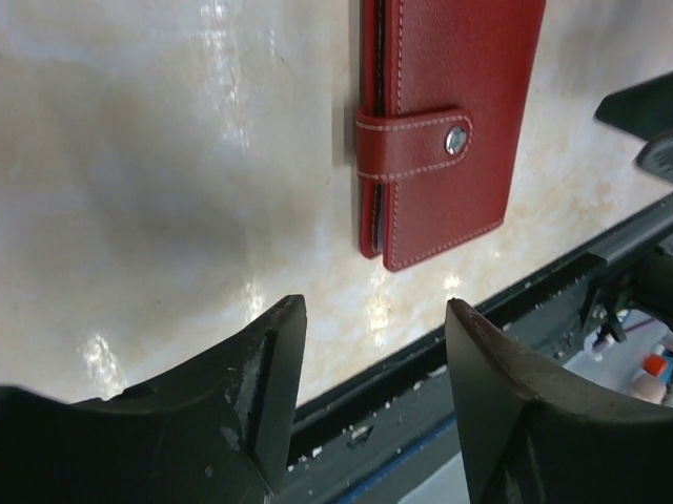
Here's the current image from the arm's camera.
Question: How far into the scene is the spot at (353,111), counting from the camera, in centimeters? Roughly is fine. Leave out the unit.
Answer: 15

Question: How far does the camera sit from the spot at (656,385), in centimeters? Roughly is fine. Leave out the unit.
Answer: 69

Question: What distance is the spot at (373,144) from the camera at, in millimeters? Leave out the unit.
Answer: 145

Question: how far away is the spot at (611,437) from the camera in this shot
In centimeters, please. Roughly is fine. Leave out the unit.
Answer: 4

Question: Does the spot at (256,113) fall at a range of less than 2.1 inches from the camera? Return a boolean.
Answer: false

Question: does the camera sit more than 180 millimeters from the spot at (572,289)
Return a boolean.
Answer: true

